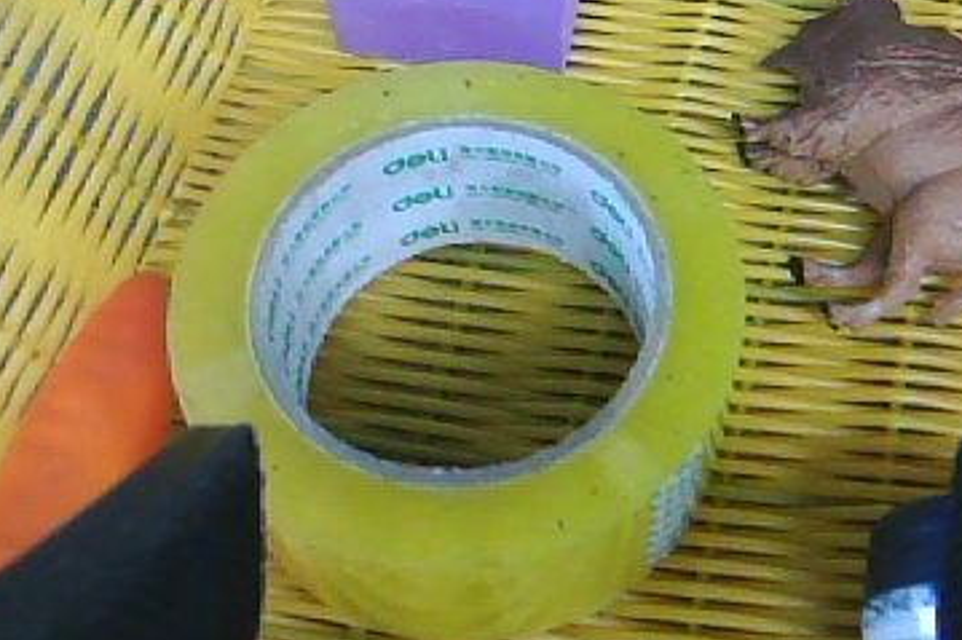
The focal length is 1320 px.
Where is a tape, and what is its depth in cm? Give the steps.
Location: (405, 164)
Edge pixels: (317, 105), (634, 580)
Size in the image = sqrt((634 - 317)**2 + (580 - 105)**2) = 571 px
Physical size ~ 11.9 cm
Depth = focal length * physical size / size in the image = 1320 * 11.9 / 571 = 27.5 cm
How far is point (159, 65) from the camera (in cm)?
32.1
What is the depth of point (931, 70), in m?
0.309
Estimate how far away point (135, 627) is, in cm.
9.6
